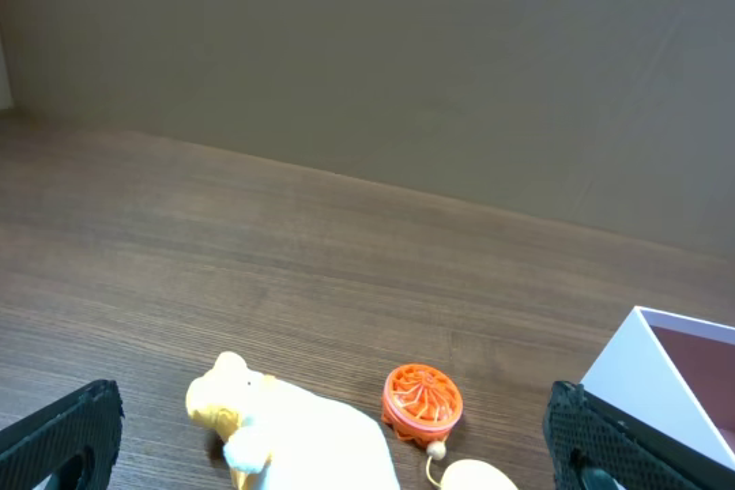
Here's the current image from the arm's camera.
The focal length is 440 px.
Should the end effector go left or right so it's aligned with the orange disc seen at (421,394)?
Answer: Right
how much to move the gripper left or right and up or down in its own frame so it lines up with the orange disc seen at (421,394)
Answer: 5.6 cm right, 14.2 cm down
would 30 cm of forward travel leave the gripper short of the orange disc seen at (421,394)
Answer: No
